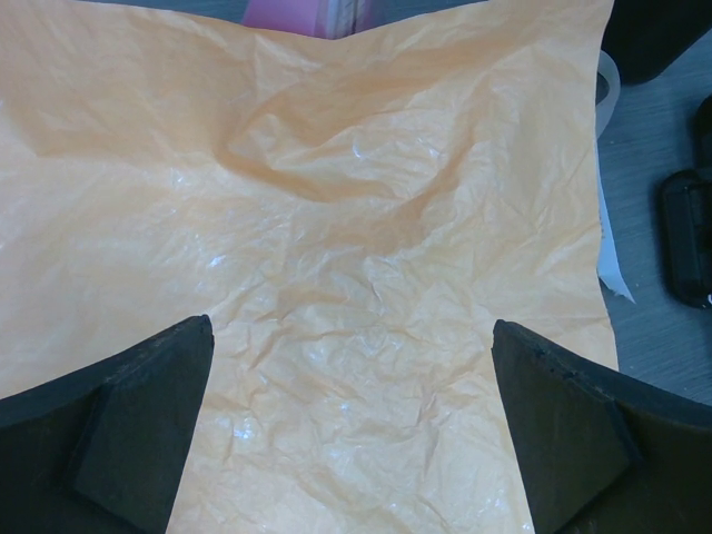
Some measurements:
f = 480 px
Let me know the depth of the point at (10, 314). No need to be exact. 33 cm from the camera.
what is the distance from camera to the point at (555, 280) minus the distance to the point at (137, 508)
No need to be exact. The point at (555, 280) is farther by 32 cm.
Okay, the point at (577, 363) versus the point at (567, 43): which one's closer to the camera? That would be the point at (577, 363).
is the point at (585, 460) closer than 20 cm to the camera Yes.
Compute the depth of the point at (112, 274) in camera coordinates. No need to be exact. 36 cm or so.
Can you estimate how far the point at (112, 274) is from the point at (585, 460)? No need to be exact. Approximately 35 cm.
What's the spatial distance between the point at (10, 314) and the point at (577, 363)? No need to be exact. I'd say 37 cm.
